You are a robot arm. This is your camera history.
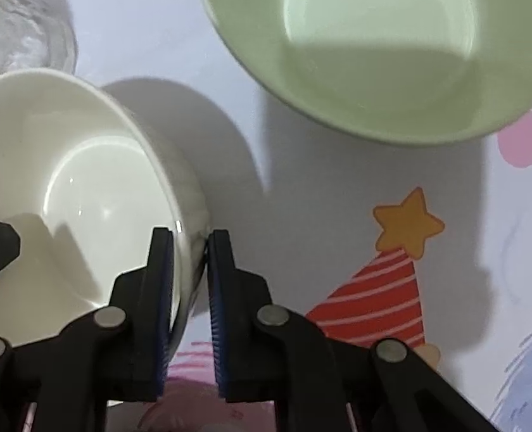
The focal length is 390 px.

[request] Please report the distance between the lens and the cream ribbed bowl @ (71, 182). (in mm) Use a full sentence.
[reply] The estimated depth of the cream ribbed bowl @ (71, 182) from the camera is 158 millimetres.
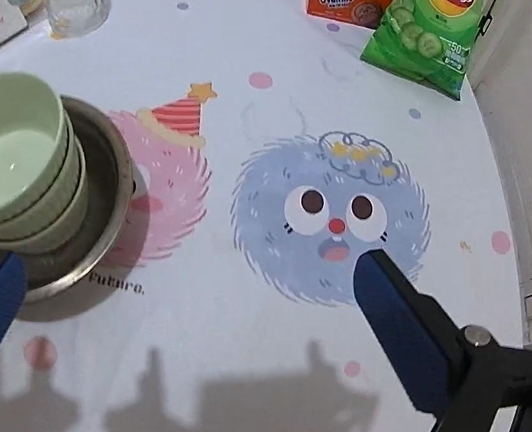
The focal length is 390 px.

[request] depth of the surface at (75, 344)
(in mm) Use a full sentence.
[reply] The camera is separated from the surface at (75, 344) by 264 millimetres.
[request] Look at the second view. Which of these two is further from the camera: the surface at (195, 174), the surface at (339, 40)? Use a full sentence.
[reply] Of the surface at (195, 174) and the surface at (339, 40), the more distant from the viewpoint is the surface at (339, 40).
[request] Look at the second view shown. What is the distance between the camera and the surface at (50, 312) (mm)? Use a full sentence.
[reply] Measured from the camera, the surface at (50, 312) is 270 millimetres away.
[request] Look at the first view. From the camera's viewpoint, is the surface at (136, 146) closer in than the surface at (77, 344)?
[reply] No
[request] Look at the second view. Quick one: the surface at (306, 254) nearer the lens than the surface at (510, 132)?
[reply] Yes
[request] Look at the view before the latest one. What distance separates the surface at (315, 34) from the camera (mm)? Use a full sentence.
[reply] The camera sees the surface at (315, 34) at a depth of 147 millimetres.
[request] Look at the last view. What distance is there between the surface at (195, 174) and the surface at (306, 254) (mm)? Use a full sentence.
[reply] The actual distance between the surface at (195, 174) and the surface at (306, 254) is close to 118 millimetres.
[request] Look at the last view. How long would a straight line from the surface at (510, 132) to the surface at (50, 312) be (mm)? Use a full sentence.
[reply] The surface at (50, 312) lies at a distance from the surface at (510, 132) of about 1470 millimetres.
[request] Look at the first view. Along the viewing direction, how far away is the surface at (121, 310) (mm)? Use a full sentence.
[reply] Relative to the camera, the surface at (121, 310) sits at a depth of 81 millimetres.
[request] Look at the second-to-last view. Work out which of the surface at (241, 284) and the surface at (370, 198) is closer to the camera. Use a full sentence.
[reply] Out of the surface at (241, 284) and the surface at (370, 198), closest to the camera is the surface at (241, 284).
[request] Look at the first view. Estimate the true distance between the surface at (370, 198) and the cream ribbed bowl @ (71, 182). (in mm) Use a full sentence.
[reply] The cream ribbed bowl @ (71, 182) lies at a distance from the surface at (370, 198) of about 129 millimetres.
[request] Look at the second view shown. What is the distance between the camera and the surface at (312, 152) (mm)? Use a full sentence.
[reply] The depth at the surface at (312, 152) is 359 millimetres.
